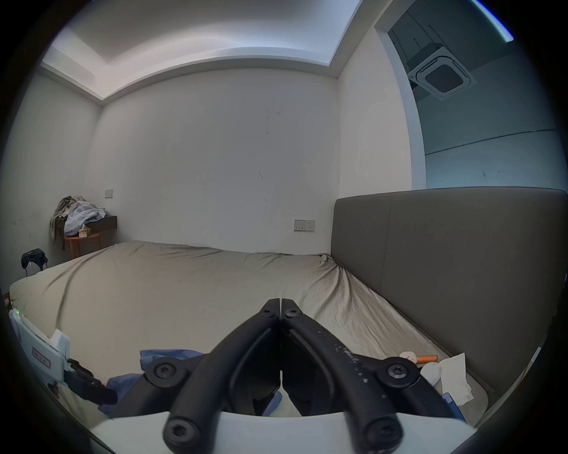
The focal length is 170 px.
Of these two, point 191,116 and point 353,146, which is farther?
point 191,116

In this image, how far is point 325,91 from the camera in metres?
1.292

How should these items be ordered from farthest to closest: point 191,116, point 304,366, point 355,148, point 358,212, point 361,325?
point 191,116, point 355,148, point 358,212, point 361,325, point 304,366

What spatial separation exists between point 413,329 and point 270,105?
71.34 inches

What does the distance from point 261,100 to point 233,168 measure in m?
0.717

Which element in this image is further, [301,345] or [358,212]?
[358,212]

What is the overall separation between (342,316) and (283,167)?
1.177 m

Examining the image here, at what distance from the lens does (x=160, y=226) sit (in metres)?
1.299

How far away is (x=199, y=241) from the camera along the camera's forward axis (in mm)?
1351

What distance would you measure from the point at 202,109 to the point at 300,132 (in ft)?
3.195

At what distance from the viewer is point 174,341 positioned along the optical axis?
0.341 meters

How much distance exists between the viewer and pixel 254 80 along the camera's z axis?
4.007 ft

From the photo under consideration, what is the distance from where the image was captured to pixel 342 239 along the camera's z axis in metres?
1.176

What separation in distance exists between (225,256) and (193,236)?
0.407 m

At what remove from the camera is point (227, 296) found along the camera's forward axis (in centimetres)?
65.9

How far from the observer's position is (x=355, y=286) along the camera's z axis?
2.670 feet

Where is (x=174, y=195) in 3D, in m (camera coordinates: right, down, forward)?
(-0.988, -0.285, 1.284)

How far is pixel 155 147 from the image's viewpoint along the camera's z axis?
1.204 m

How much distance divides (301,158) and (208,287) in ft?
3.936

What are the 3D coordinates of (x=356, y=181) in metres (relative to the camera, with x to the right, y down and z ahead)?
(0.516, -0.329, 1.110)

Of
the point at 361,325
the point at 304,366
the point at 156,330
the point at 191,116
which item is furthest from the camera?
the point at 191,116

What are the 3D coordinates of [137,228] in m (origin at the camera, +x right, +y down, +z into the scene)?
(-1.487, 0.014, 1.271)

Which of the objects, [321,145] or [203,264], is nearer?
[203,264]
